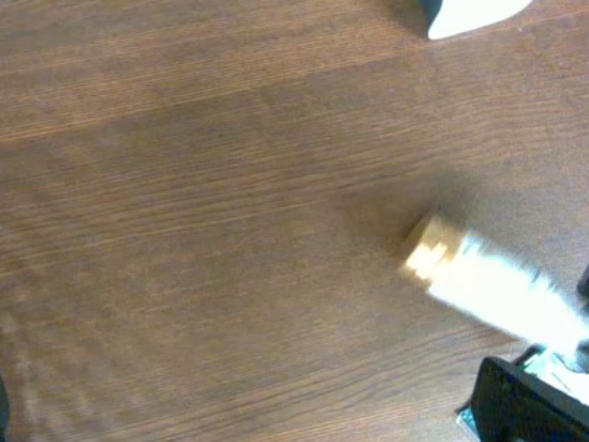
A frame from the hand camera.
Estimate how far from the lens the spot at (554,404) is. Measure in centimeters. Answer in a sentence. The picture puts the spot at (554,404) at a depth of 7.8 cm.
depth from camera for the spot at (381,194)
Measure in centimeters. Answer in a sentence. The z-distance from the camera to the spot at (381,194) is 40.6 cm.
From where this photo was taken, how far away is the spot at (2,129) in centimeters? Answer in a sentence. Measured from the camera, the spot at (2,129) is 36.6 cm away.
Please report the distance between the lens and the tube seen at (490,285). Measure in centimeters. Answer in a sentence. The camera depth at the tube seen at (490,285) is 37.8 cm.
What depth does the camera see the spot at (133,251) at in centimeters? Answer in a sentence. Seen from the camera, the spot at (133,251) lies at a depth of 37.6 cm.
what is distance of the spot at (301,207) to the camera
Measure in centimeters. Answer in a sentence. In this image, the depth of the spot at (301,207) is roughly 39.6 cm.
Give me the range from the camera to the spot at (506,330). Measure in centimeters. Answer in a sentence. The distance between the lens and the spot at (506,330) is 41.4 cm.
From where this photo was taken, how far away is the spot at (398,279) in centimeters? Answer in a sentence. From the viewpoint of this photo, the spot at (398,279) is 40.4 cm away.
